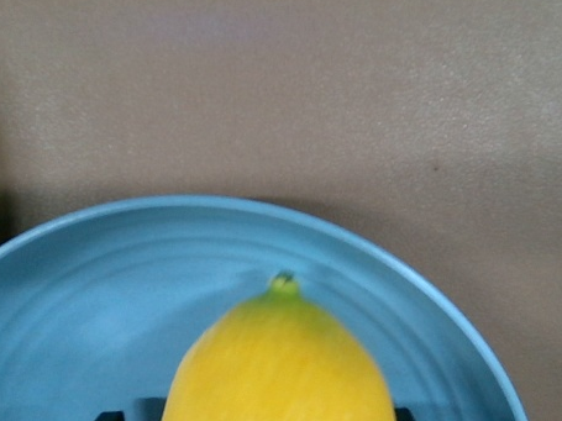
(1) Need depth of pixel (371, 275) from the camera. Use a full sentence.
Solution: The distance between the lens and pixel (371, 275) is 12.8 centimeters.
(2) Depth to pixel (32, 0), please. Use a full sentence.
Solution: Seen from the camera, pixel (32, 0) lies at a depth of 14.8 centimeters.
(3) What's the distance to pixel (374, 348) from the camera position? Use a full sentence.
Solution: Pixel (374, 348) appears at a camera distance of 13.7 centimeters.
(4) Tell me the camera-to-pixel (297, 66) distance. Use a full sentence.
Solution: The camera sees pixel (297, 66) at a depth of 14.6 centimeters.
